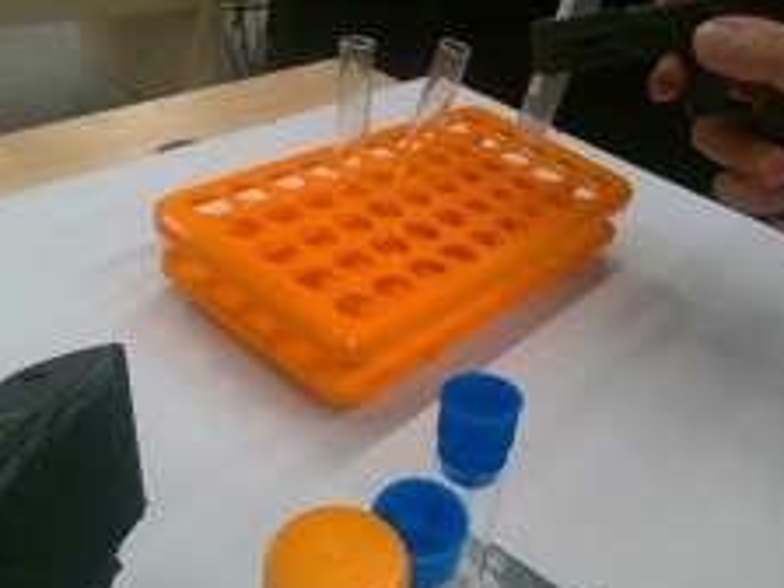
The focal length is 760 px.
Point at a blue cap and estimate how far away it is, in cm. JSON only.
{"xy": [418, 505], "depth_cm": 12.1}
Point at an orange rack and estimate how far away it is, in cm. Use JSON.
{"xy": [355, 260], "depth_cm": 32.7}
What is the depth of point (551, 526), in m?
0.294
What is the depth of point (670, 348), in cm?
40.4
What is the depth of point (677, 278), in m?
0.462
